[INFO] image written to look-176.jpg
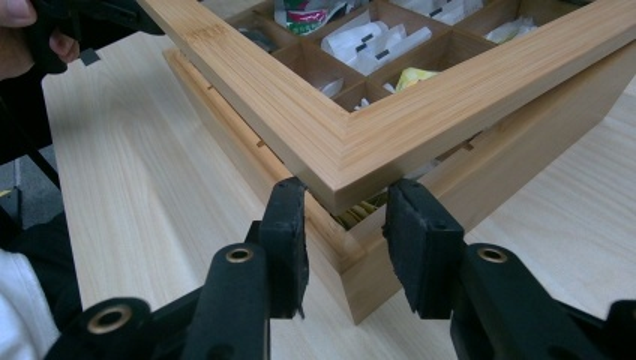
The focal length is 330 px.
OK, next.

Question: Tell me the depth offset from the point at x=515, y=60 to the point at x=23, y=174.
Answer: In this image, the point at x=23, y=174 is behind the point at x=515, y=60 by roughly 1.213 meters.

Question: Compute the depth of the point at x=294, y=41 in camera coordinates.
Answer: Looking through the camera, the point at x=294, y=41 is about 0.226 meters away.

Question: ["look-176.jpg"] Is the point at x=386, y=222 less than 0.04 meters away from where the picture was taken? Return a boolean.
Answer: false

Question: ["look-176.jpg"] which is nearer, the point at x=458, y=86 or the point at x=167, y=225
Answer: Weighing the point at x=458, y=86 against the point at x=167, y=225 for camera distance, the nearer is the point at x=458, y=86.

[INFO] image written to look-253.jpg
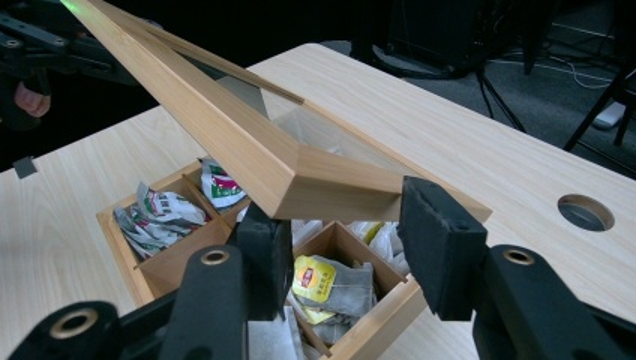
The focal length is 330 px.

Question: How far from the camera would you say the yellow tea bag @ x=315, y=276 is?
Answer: In camera coordinates, the yellow tea bag @ x=315, y=276 has a depth of 0.240 meters.

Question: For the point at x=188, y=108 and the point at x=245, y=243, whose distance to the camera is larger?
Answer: Comparing the point at x=188, y=108 with the point at x=245, y=243, the object at greater depth is the point at x=188, y=108.

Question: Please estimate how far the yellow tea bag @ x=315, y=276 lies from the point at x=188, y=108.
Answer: The actual distance between the yellow tea bag @ x=315, y=276 and the point at x=188, y=108 is close to 0.174 meters.

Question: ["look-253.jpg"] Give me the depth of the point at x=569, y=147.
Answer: The distance between the lens and the point at x=569, y=147 is 1.074 meters.

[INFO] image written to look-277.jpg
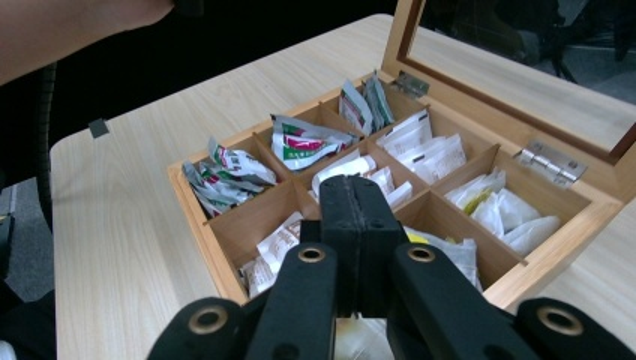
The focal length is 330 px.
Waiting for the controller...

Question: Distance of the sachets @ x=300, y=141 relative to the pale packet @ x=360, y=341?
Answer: In the real scene, the pale packet @ x=360, y=341 and the sachets @ x=300, y=141 are separated by 0.164 meters, point to point.

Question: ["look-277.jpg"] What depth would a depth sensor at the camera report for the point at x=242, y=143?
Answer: The point at x=242, y=143 lies at roughly 0.284 meters from the camera.

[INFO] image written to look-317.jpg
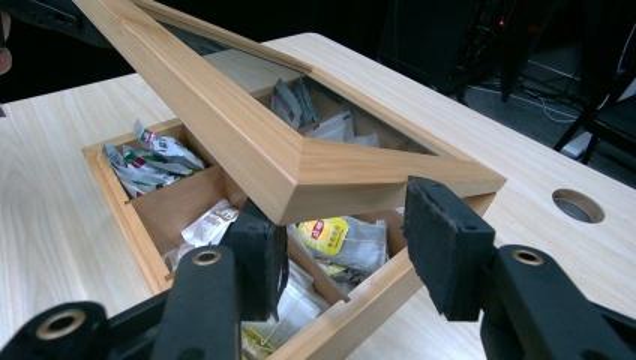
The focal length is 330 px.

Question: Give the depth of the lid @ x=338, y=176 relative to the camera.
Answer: Measured from the camera, the lid @ x=338, y=176 is 0.083 meters away.

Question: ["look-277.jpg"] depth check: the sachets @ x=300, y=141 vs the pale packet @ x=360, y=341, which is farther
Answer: Out of the sachets @ x=300, y=141 and the pale packet @ x=360, y=341, the one further from the camera is the sachets.

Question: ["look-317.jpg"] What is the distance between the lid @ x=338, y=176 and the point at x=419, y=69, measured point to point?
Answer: The lid @ x=338, y=176 and the point at x=419, y=69 sit about 1.835 meters from each other.

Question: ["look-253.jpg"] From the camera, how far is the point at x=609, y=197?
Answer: The image puts the point at x=609, y=197 at a depth of 0.352 meters.

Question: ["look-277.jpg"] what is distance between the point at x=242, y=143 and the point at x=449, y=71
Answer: distance from the point at x=242, y=143 to the point at x=449, y=71 is roughly 0.193 meters

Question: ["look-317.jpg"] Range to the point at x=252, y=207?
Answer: The range from the camera to the point at x=252, y=207 is 0.080 meters.

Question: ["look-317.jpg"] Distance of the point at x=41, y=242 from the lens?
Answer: The image puts the point at x=41, y=242 at a depth of 0.275 meters.

